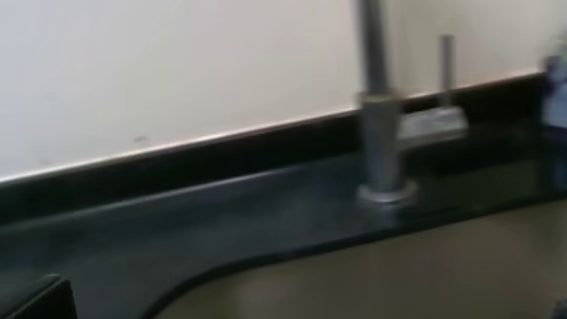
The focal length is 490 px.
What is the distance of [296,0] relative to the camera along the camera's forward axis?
0.39 meters

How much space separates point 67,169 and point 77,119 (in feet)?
0.15

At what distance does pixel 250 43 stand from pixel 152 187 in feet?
0.50

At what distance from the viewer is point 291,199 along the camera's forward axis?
1.272 feet

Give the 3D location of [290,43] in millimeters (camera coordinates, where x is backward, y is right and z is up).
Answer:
(-408, 6, 98)

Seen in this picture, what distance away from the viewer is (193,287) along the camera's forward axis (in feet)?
1.05

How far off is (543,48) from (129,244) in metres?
0.37

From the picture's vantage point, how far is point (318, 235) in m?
0.34

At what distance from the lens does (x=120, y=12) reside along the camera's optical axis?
1.280 feet

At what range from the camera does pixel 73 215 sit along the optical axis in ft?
1.44

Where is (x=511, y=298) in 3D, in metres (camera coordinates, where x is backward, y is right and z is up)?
(-0.285, 0.137, -0.084)

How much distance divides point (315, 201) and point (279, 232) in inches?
1.68

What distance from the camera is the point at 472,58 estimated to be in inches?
16.65

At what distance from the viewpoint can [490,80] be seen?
0.43 metres

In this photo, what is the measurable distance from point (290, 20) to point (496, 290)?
256 millimetres

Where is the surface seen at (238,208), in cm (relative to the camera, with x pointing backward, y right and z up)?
(-39.1, -3.5, -3.9)

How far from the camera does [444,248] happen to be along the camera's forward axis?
12.68 inches
